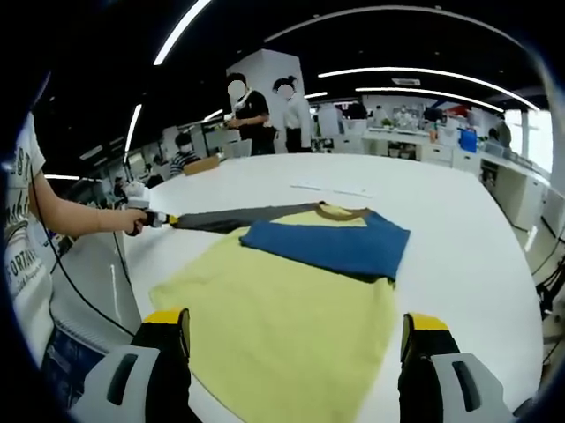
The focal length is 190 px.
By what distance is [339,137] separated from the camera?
2209 mm

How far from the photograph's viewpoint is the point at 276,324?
20.6cm

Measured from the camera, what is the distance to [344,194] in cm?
52.0

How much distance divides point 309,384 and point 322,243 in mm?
228

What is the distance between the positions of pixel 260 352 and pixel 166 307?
0.183m

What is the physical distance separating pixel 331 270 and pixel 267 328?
125mm

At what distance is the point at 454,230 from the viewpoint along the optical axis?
29.2 cm

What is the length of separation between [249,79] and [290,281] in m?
3.370

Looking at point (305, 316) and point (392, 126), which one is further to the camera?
point (392, 126)

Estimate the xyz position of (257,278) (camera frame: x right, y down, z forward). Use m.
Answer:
(-0.054, 0.081, 0.279)

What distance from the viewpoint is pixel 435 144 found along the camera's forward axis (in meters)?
1.554

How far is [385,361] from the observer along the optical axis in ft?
0.459

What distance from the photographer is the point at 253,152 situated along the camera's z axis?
1.620 m

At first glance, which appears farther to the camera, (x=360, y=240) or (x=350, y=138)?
(x=350, y=138)

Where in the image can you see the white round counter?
[477,203]

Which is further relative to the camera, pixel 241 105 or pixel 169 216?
pixel 241 105

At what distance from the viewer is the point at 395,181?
0.560 metres

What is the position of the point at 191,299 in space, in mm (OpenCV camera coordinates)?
(-162, 116, 253)
